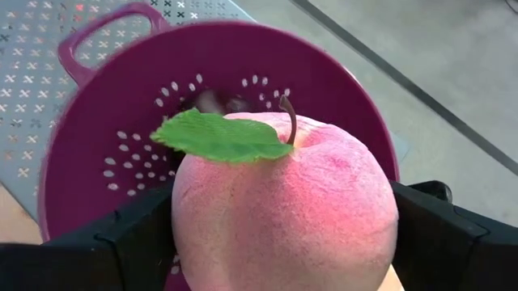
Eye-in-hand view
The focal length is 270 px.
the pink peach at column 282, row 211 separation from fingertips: 3.7 cm.
